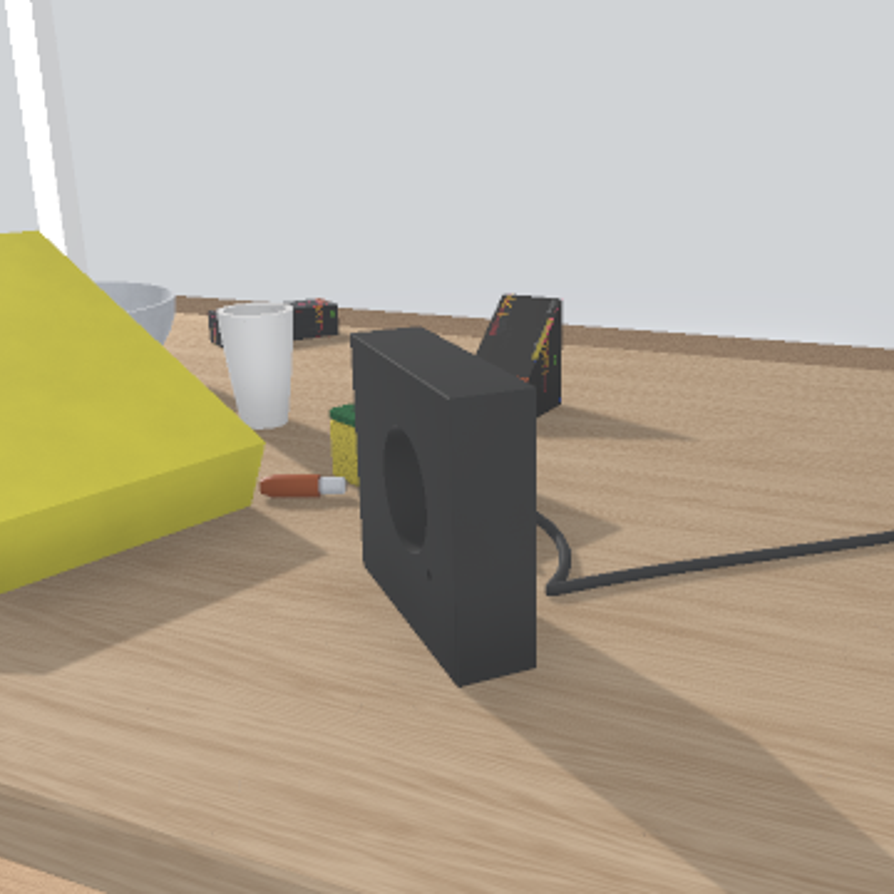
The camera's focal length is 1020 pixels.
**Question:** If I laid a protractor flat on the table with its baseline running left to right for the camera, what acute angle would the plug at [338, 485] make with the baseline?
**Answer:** 3 deg

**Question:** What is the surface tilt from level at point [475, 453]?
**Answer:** 90 deg

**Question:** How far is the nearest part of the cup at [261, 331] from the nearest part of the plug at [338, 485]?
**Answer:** 0.12 meters

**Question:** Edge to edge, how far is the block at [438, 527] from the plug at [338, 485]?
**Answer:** 0.09 meters

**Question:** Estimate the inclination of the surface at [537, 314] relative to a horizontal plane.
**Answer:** 42 deg

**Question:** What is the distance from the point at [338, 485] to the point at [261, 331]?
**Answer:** 0.15 meters

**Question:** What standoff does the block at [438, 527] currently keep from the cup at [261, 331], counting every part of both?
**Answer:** 0.22 meters

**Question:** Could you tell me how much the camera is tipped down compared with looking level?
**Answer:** 18 deg

